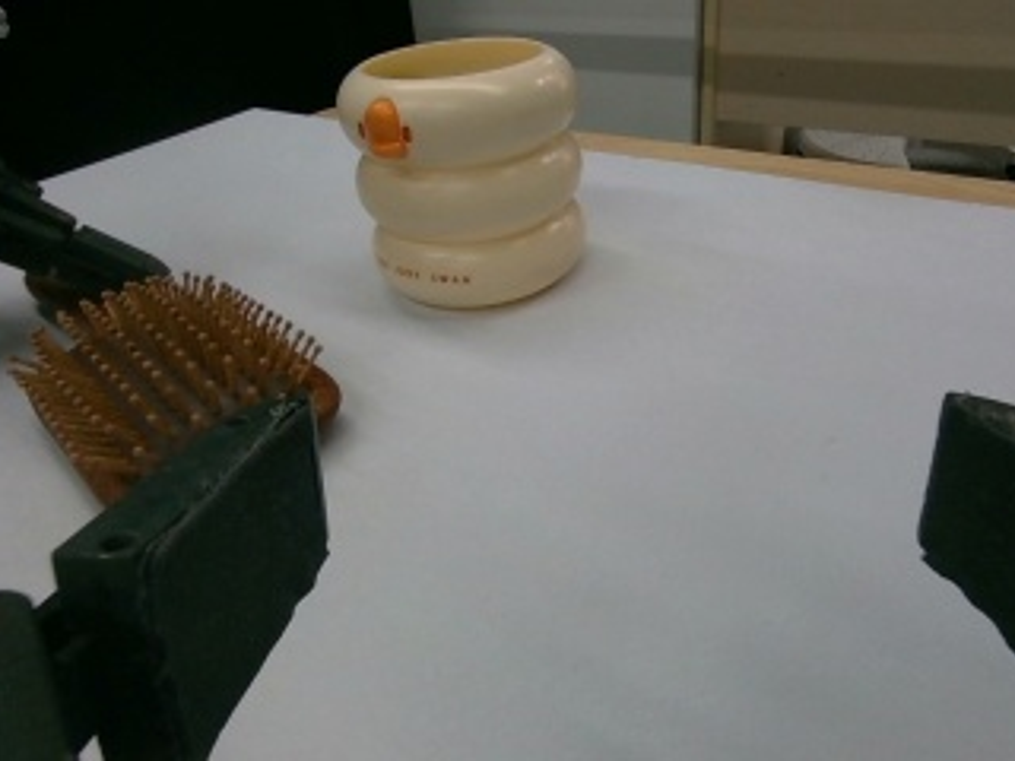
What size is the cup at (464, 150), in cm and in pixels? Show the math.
Real span ≈ 12.6 cm
Endpoints: (449, 43), (486, 307)
Span in the image = √((486 − 449)² + (307 − 43)²) = 267 px
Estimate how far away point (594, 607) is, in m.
0.185
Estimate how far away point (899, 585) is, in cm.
18.2
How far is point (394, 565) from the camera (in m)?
0.201
